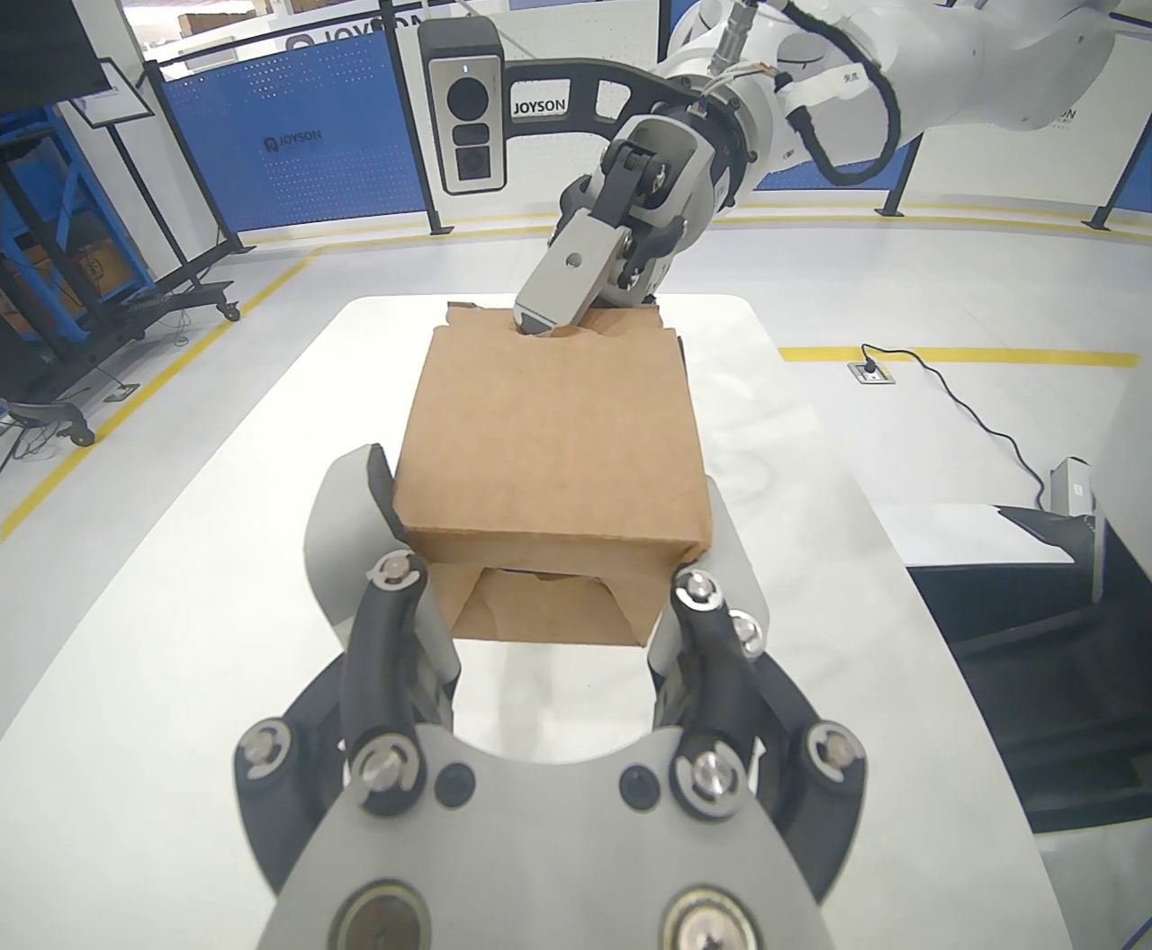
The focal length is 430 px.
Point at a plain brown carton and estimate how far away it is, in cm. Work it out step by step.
Pixel: (553, 489)
Endpoints: (398, 471), (704, 477)
Size in pixels = √((704 − 398)² + (477 − 471)²) = 306 px
Physical size ≈ 8.1 cm
Depth = focal length × physical size / size in pixels = 430 × 8.1 / 306 = 11.4 cm
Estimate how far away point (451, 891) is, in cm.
4.7
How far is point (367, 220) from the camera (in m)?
2.818
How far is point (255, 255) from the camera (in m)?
2.888
